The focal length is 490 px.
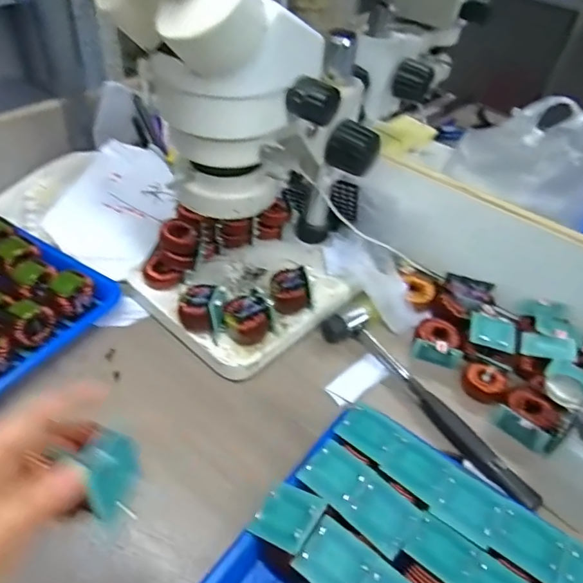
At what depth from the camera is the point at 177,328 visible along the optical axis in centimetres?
52.4

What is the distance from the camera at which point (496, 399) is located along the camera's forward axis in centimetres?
50.7

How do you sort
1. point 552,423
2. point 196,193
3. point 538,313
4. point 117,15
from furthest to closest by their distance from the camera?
1. point 538,313
2. point 552,423
3. point 196,193
4. point 117,15

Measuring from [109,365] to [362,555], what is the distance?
30.6 cm

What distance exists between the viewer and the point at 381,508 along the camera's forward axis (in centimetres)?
37.3

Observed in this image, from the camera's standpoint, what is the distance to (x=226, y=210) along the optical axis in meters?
0.44

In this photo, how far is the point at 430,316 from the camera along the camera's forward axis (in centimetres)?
59.8

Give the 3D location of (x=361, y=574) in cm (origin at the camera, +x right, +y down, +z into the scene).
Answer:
(4.8, 19.5, 33.7)

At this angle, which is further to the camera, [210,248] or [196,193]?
[210,248]

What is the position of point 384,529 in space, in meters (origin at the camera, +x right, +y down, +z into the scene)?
(0.068, 0.175, 0.360)

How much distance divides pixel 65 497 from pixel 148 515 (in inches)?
7.13

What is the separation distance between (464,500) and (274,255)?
0.35 metres

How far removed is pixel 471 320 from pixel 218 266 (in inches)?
11.84

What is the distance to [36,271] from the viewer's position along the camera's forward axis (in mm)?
532

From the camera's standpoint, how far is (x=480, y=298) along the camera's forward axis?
0.59m

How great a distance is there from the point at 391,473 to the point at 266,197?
260mm

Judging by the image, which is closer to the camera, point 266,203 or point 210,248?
point 266,203

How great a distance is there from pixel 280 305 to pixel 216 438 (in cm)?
15.8

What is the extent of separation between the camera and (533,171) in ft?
1.97

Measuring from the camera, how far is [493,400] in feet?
1.66

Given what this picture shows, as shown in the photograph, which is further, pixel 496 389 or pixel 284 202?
pixel 284 202

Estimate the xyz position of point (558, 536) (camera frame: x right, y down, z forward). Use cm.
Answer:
(20.2, 18.5, 37.2)

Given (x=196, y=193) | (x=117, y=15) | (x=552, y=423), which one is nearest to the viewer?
(x=117, y=15)
